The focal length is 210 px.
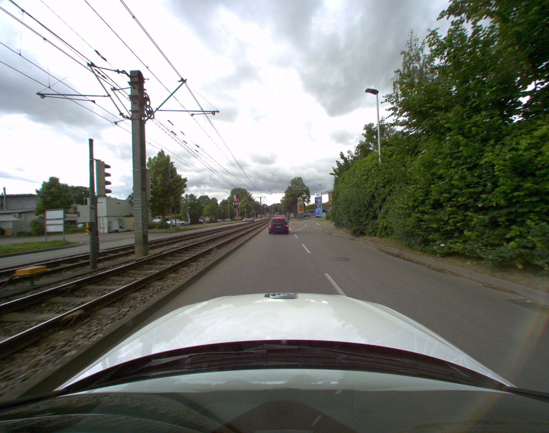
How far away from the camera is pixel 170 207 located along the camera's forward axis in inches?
1213

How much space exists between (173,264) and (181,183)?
28332 mm

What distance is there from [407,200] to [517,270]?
3.07 meters

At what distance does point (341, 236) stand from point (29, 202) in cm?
6157

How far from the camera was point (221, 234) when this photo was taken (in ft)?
58.2

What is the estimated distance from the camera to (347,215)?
13.7 m

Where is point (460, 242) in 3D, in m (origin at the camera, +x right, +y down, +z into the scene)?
(4.96, 0.72, 5.58)

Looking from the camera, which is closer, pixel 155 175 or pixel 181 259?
pixel 181 259

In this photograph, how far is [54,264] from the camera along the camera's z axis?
24.2 feet

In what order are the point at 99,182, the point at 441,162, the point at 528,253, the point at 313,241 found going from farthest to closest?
the point at 313,241 > the point at 99,182 > the point at 441,162 > the point at 528,253

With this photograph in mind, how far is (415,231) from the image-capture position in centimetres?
692

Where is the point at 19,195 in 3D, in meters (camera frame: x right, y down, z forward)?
(-51.47, -3.86, 40.79)

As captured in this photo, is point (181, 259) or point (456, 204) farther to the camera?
point (181, 259)

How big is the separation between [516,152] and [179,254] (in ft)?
34.0

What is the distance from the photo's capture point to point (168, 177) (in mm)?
31599

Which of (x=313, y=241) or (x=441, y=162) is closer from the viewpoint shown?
(x=441, y=162)

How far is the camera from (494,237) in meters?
4.70

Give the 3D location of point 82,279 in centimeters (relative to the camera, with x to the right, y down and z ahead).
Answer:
(-500, 162, 524)

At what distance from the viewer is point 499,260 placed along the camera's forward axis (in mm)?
4562

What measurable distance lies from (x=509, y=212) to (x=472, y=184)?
1002 millimetres

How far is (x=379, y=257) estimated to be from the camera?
735cm

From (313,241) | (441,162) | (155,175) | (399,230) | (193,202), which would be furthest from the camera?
(193,202)

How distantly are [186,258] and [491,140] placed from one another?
9.49 meters
